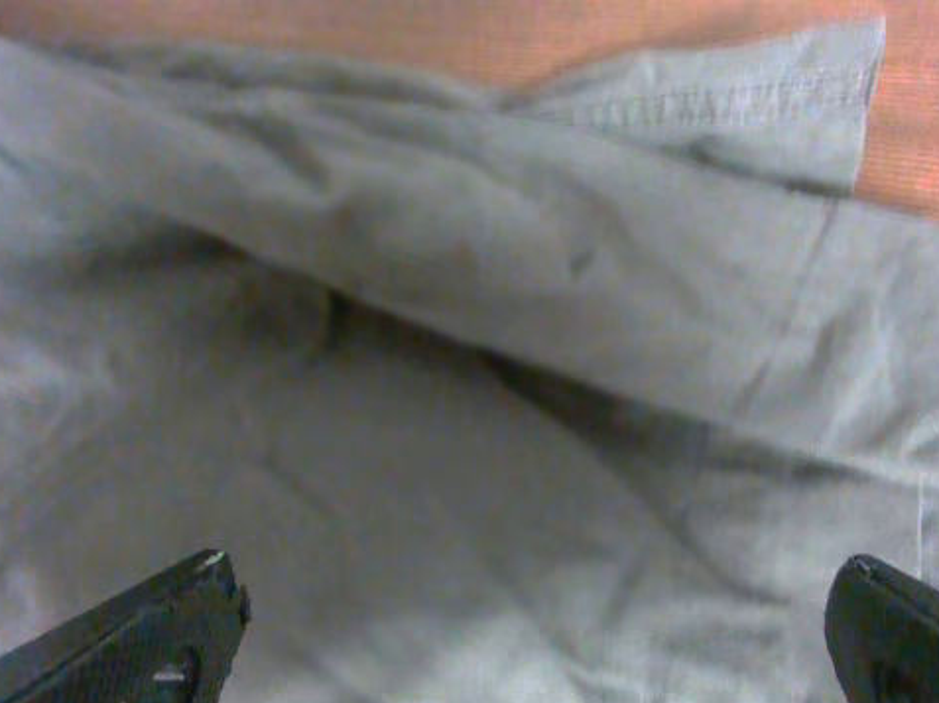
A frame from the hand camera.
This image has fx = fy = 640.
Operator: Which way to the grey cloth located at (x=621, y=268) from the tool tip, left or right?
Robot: To center on the grey cloth located at (x=621, y=268), the arm must translate right.
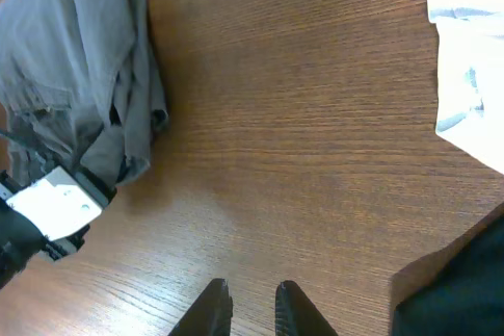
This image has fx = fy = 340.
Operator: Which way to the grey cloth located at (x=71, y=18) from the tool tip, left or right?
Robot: To center on the grey cloth located at (x=71, y=18), the arm must translate left.
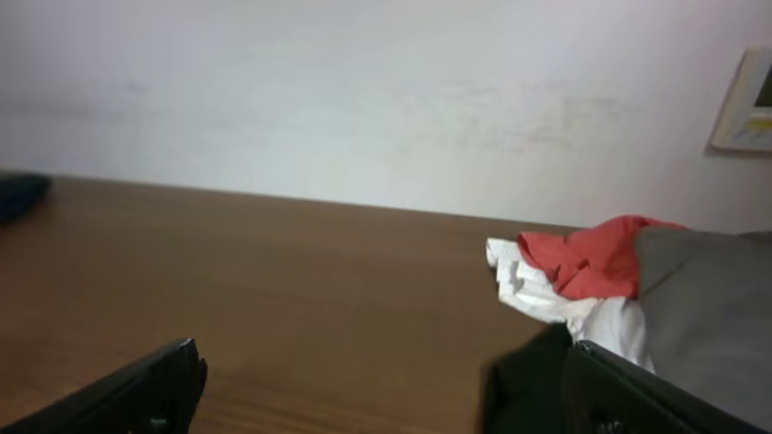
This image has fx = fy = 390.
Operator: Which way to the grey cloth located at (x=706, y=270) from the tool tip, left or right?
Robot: To center on the grey cloth located at (x=706, y=270), the arm must translate right.
